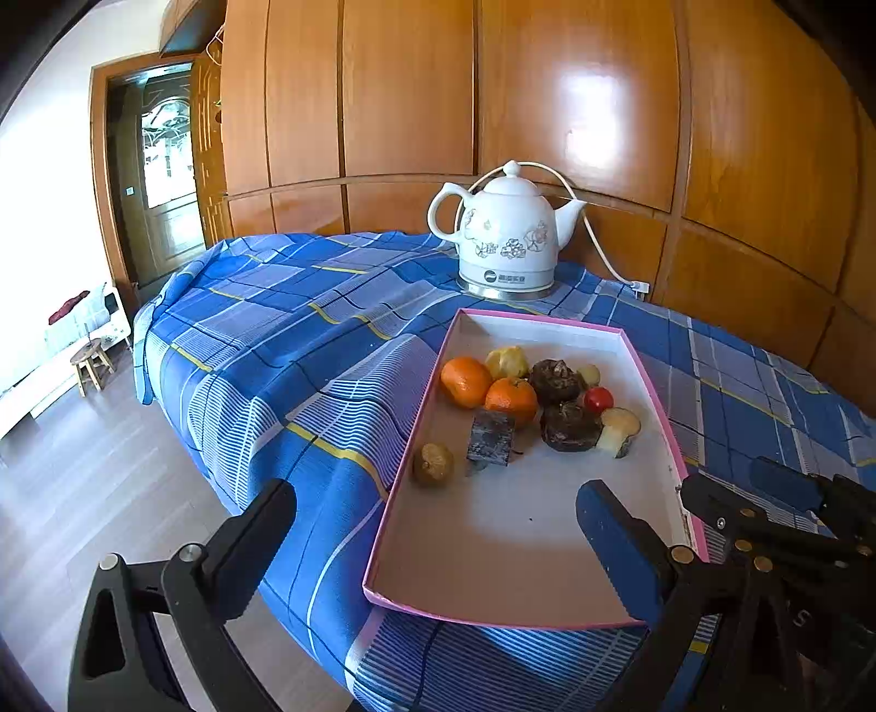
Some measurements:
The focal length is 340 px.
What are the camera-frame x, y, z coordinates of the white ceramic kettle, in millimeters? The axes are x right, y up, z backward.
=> (99, 186, -413)
